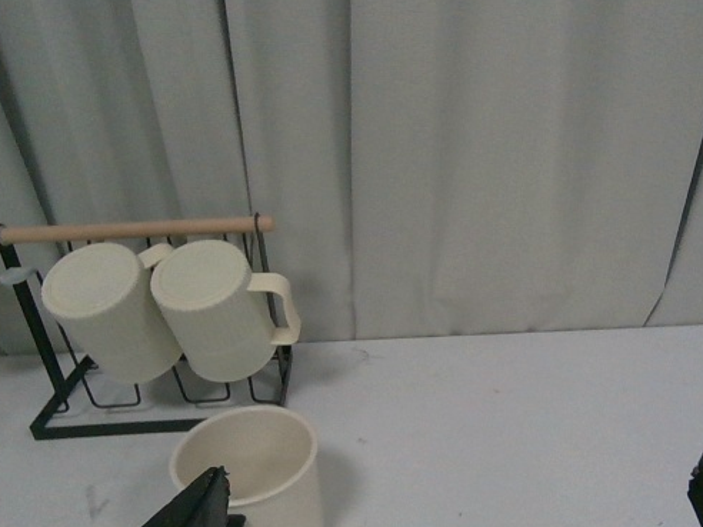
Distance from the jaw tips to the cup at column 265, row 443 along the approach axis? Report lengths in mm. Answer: 251
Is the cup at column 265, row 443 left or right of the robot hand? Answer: left
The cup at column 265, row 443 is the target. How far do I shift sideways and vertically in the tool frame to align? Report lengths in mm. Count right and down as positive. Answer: (-102, 206)
